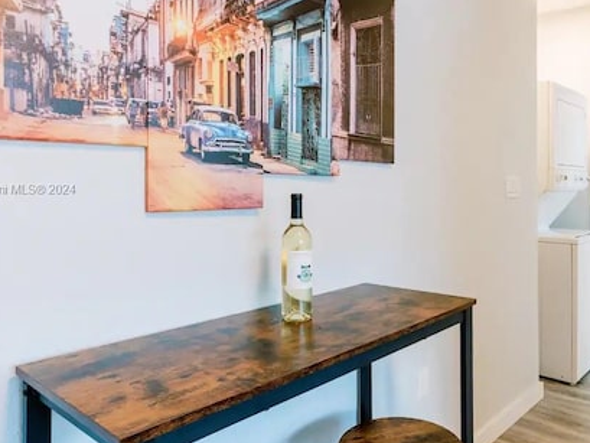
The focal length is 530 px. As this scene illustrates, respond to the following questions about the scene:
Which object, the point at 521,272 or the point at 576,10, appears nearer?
the point at 521,272

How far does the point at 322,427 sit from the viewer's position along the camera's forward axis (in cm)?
166

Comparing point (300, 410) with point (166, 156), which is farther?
point (300, 410)

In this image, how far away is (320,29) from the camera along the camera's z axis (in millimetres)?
1597

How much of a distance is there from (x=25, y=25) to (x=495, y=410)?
2.46 meters

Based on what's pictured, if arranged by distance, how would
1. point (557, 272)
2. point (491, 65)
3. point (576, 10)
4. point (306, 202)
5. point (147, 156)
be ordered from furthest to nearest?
1. point (576, 10)
2. point (557, 272)
3. point (491, 65)
4. point (306, 202)
5. point (147, 156)

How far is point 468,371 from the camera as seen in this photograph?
4.83 feet

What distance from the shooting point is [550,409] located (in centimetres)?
282

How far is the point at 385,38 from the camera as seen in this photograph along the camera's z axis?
180 cm

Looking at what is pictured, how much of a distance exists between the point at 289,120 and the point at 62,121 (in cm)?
63

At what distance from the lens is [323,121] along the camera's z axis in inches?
63.8

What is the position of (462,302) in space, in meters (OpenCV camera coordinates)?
(0.47, 0.23, 1.48)

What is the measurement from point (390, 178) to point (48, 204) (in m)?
1.14

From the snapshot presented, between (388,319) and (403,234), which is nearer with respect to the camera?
(388,319)

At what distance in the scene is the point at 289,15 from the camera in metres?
1.52

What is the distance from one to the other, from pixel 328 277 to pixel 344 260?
0.09 meters

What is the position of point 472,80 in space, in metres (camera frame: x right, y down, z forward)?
(0.80, -0.63, 2.29)

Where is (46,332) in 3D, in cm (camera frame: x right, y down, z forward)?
(-47, 21, 110)

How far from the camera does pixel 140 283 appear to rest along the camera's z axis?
4.03 ft

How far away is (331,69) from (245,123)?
395mm

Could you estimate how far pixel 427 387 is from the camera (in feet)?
6.84

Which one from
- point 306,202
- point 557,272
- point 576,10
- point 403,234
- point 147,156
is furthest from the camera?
point 576,10

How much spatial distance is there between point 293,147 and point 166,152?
0.42m
